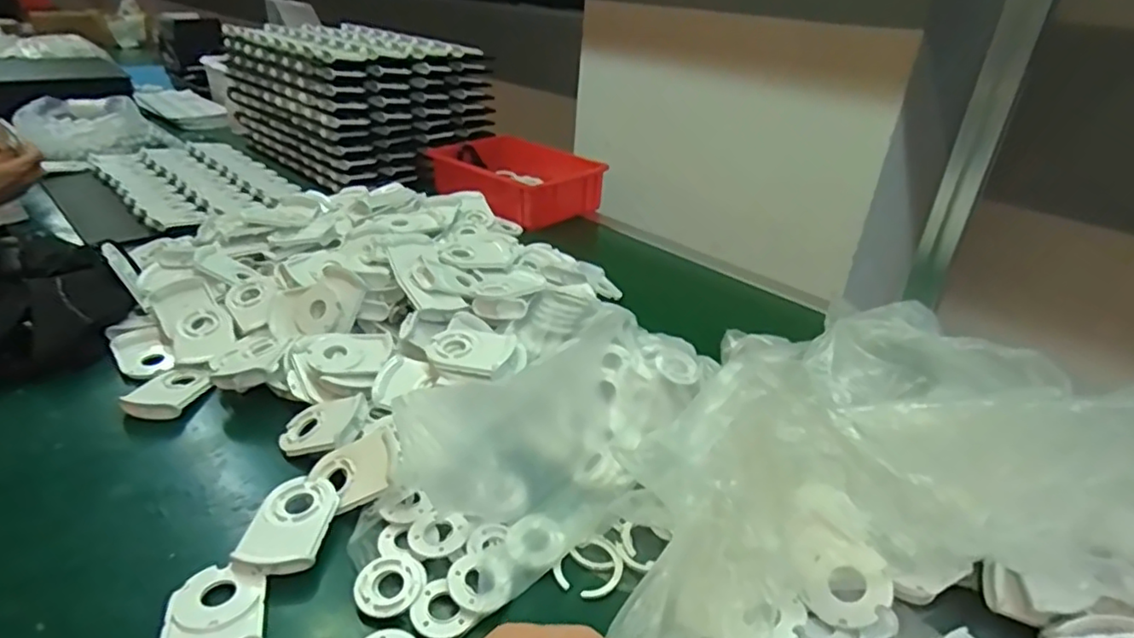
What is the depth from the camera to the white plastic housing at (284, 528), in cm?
47.0
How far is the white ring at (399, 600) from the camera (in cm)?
43.6
